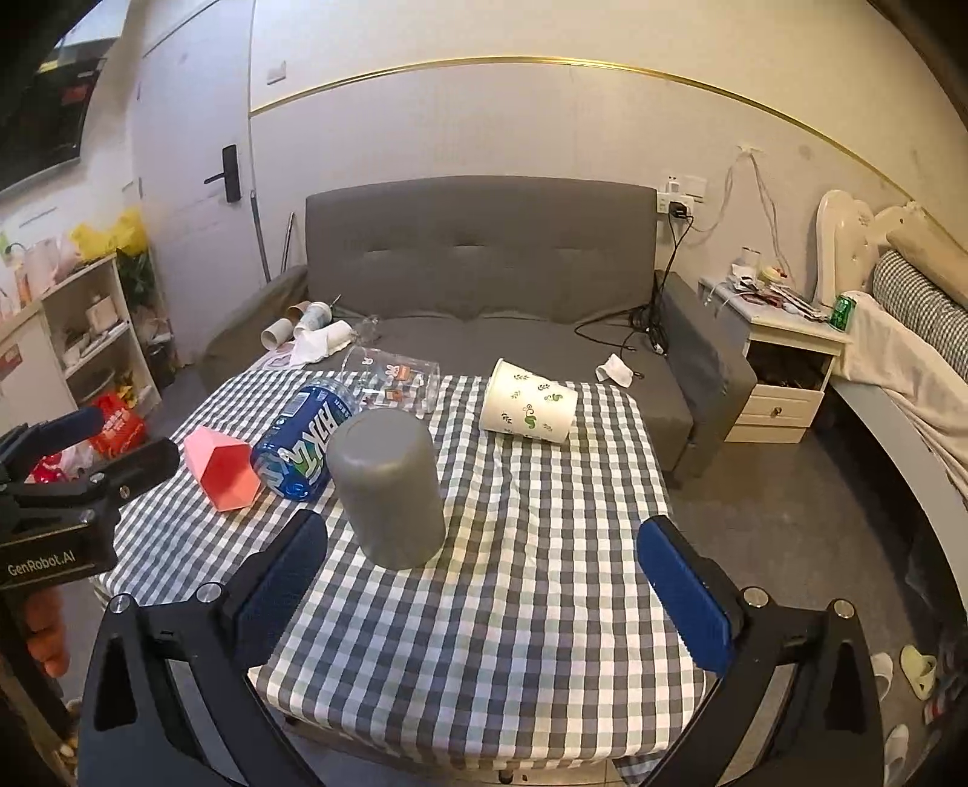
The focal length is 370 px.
Prompt: Which of the blue-labelled bottle at 287,460 or the white paper cup at 522,402 would a right-to-left scan of the image pass over first?
A. the white paper cup
B. the blue-labelled bottle
Response: A

Prompt: If the arm picks up the blue-labelled bottle at 287,460 and sets it down on the white paper cup at 522,402, is its sideways motion in the image leftward?
A. yes
B. no
Response: B

